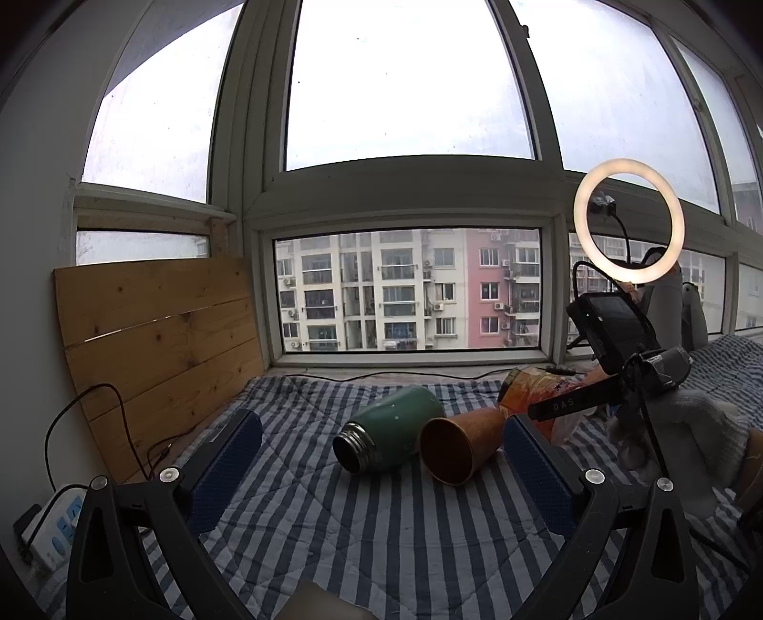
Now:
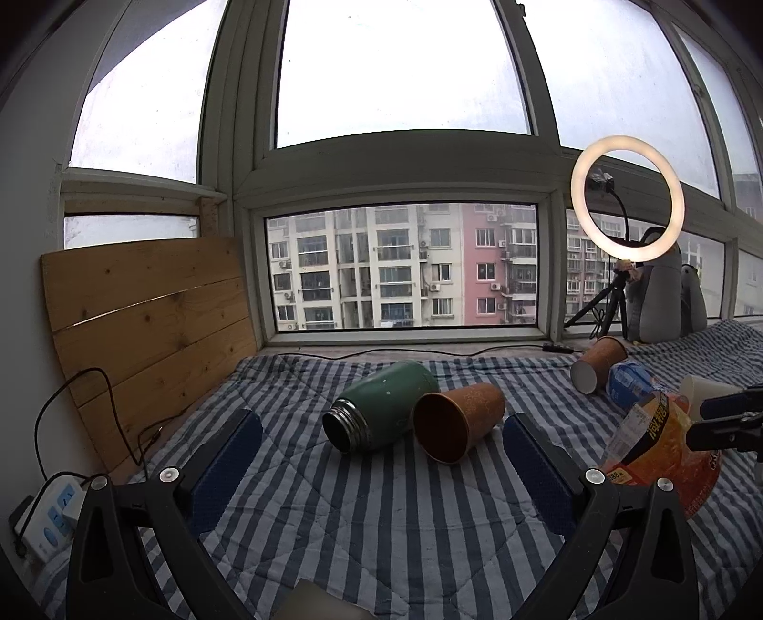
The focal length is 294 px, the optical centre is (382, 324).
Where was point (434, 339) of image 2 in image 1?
[438, 362]
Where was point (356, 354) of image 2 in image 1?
[362, 377]
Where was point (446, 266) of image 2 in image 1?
[450, 285]
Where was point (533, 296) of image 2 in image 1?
[536, 315]
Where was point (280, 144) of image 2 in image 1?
[289, 167]
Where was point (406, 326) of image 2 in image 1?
[410, 347]
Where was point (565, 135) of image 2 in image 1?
[568, 157]
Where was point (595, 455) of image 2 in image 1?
hidden
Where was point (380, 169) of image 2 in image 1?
[388, 194]
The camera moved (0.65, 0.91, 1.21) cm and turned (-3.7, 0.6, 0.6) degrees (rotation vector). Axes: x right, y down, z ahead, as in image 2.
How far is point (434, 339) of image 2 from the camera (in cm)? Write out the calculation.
Match in image 1: (438, 362)
Lens distortion: small
Corrected for the turn = (438, 362) rotated by (3.7, -0.6, -0.6) degrees = (435, 342)
Parallax in y = 342 - 339 = 3 px, too small to triangulate
Depth by eye ≈ 61.9 cm
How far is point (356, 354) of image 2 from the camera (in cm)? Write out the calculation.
Match in image 1: (362, 377)
Lens distortion: small
Corrected for the turn = (362, 377) rotated by (3.7, -0.6, -0.6) degrees = (360, 358)
Parallax in x = 360 - 356 = 4 px, too small to triangulate
Depth by eye ≈ 59.9 cm
